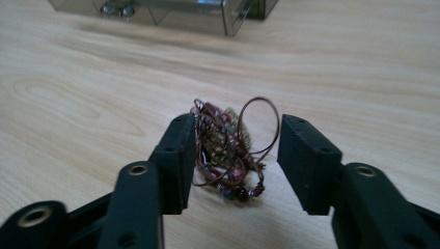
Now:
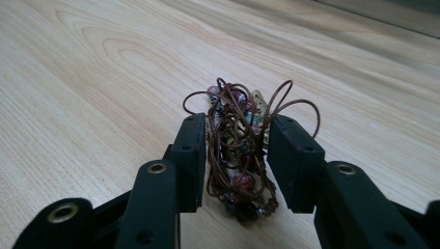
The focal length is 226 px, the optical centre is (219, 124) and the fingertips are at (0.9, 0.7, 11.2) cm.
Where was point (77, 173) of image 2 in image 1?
out of view
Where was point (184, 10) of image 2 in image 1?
[81, 50]
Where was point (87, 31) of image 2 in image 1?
[2, 79]
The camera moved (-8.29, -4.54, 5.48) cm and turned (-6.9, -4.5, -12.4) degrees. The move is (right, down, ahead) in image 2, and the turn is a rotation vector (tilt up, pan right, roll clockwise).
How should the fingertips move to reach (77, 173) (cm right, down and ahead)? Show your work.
Same point in image 1: out of view, so can't triangulate
Depth: about 12.5 cm
Right of the camera = (x - centre x) * depth / focal length = (77 - 219) * 12.5 / 226 = -7.9 cm
Down from the camera = (y - centre y) * depth / focal length = (173 - 124) * 12.5 / 226 = 2.7 cm
From the fingertips = (right, down, depth) - fingertips = (-7.9, 2.7, 12.5) - (0.9, 0.7, 11.2) = (-8.8, 2.0, 1.3) cm
Is that point where the fingertips would close? no
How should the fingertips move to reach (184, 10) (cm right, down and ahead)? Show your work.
Same point in image 1: (81, 50)
Lens distortion: small
Corrected for the turn = (81, 50) rotated by (6.9, 4.5, 12.4) degrees = (119, -5)
Parallax in x = 119 - 184 = -65 px
Pixels from centre = 119 - 219 = -100 px
Depth = (focal length * move right - pixels from centre * move ahead) / parallax = (226 * (-8.29) - (-100) * 5.48) / (-65) = (-1873.54 - (-548)) / (-65) = -1325.54 / (-65) = 20.4 cm
Right of the camera = (x - centre x) * depth / focal length = (184 - 219) * 20.4 / 226 = -3.2 cm
Down from the camera = (y - centre y) * depth / focal length = (10 - 124) * 20.4 / 226 = -10.3 cm
From the fingertips = (right, down, depth) - fingertips = (-3.2, -10.3, 20.4) - (0.9, 0.7, 11.2) = (-4.1, -11.0, 9.2) cm
Is that point where the fingertips would close? no
